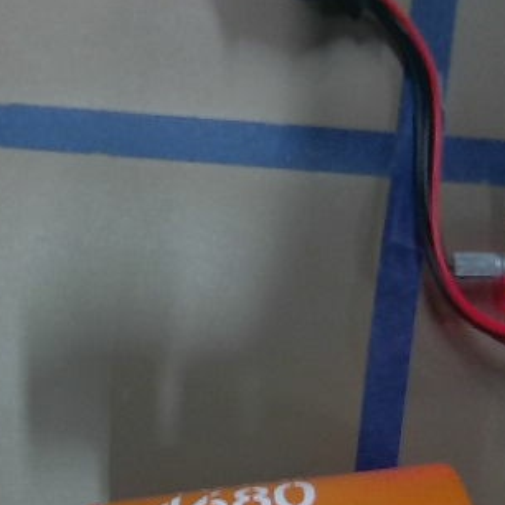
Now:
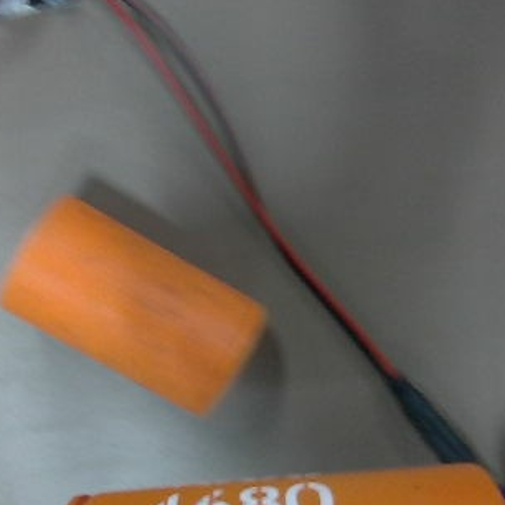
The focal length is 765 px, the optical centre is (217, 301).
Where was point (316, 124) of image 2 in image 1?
out of view
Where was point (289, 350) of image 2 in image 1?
out of view
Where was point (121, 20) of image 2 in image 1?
out of view
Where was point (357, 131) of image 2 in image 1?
out of view
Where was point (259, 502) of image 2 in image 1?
moved
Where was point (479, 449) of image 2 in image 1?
out of view
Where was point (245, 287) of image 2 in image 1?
out of view
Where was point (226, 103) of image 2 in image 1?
out of view
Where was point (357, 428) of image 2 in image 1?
out of view
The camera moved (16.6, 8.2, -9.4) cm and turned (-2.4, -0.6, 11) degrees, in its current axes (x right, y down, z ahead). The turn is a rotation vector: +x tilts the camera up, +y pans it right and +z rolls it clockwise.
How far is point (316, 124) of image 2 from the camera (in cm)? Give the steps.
In image 1: out of view, so can't triangulate
Depth by eye: about 27.5 cm
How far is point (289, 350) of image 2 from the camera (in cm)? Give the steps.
In image 1: out of view, so can't triangulate
Depth by eye: about 29.3 cm
